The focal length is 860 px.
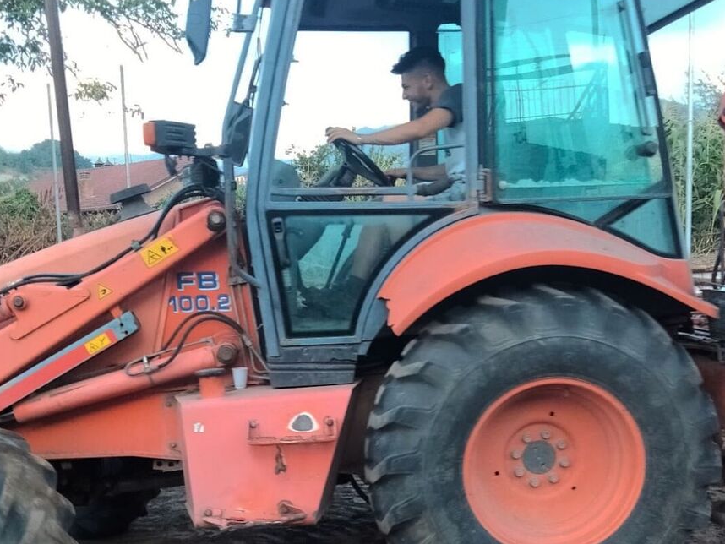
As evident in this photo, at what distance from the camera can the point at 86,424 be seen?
136 inches

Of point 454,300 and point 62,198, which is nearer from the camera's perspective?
point 454,300

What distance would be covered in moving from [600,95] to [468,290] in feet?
3.15

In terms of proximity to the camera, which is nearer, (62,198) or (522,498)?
(522,498)

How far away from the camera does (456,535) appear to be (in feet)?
9.93

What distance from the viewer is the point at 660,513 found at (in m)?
3.10

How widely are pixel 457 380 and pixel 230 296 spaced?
3.53ft

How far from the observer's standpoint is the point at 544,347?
301 centimetres

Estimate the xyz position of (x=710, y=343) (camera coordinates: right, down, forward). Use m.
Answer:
(1.44, 0.29, 3.58)

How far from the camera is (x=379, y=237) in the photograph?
3259 mm

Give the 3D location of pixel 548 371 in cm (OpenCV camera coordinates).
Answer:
(65, 35, 303)

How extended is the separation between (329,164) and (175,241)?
29.7 inches

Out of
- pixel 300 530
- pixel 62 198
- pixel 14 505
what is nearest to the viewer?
pixel 14 505

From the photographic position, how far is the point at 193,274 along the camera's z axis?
3.55 metres

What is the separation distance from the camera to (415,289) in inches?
119

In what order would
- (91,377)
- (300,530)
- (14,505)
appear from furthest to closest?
(300,530)
(91,377)
(14,505)

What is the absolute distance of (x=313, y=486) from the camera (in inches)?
125

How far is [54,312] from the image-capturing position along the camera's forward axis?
11.3ft

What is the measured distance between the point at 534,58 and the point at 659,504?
1704 mm

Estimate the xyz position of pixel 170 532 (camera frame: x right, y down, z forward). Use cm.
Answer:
(-98, 133, 441)

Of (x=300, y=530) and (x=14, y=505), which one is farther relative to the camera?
(x=300, y=530)

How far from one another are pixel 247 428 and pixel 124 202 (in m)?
1.44

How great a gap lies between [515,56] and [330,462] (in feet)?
5.51
